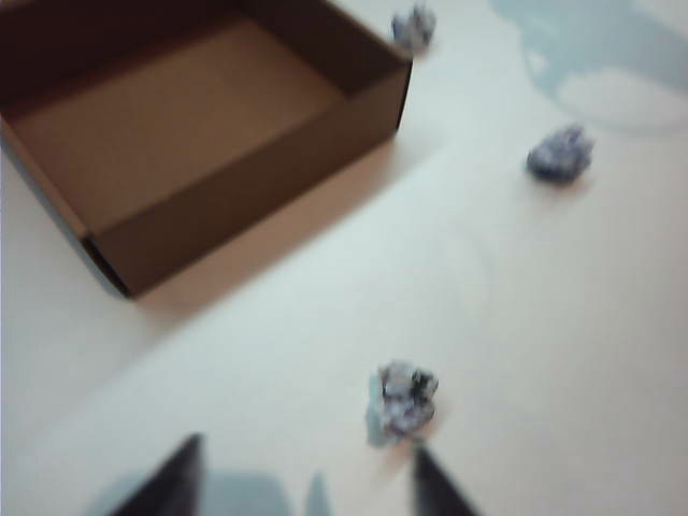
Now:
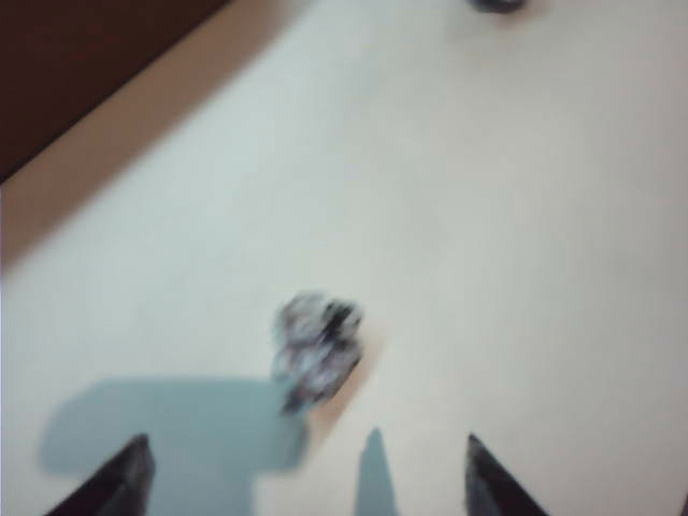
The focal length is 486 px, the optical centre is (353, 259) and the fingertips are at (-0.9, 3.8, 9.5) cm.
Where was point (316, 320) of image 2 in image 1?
[405, 381]
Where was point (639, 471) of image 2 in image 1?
out of view
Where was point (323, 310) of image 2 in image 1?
[411, 374]
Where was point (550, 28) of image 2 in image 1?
[597, 199]
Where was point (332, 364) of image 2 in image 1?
[413, 414]
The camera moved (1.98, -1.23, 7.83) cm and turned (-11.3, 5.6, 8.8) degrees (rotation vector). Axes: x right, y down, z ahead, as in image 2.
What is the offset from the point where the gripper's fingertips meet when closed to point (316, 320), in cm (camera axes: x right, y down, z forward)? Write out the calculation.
Same point in image 1: (405, 381)
Lens distortion: small
Corrected for the turn = (405, 381) rotated by (11.3, -5.6, -8.8) degrees = (367, 277)
Shift in x = 367 − 316 = 51 px
Pixels from centre = 367 − 353 = 14 px
Depth = (focal length × move right − pixels from centre × move ahead) ÷ shift = (486 × 1.98 − 14 × 7.83) ÷ 51 = (962.28 − 109.62) ÷ 51 = 852.66 ÷ 51 = 16.7 cm
Right of the camera = (x − centre x) × depth ÷ focal length = (316 − 353) × 16.7 ÷ 486 = -1.3 cm
Down from the camera = (y − centre y) × depth ÷ focal length = (320 − 259) × 16.7 ÷ 486 = 2.1 cm
From the fingertips = (right, down, depth) − fingertips = (-1.3, 2.1, 16.7) − (-0.9, 3.8, 9.5) = (-0.4, -1.7, 7.2) cm
If I closed now, would that point be between the fingertips? no
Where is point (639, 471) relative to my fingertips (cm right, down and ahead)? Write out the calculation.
Same point in image 1: out of view, so can't triangulate
Depth ≈ 17.6 cm
Right of the camera = (x − centre x) × depth ÷ focal length = (639 − 353) × 17.6 ÷ 486 = 10.4 cm
Down from the camera = (y − centre y) × depth ÷ focal length = (471 − 259) × 17.6 ÷ 486 = 7.7 cm
From the fingertips = (right, down, depth) − fingertips = (10.4, 7.7, 17.6) − (-0.9, 3.8, 9.5) = (11.3, 3.9, 8.1) cm
If I closed now, would that point be between the fingertips? no
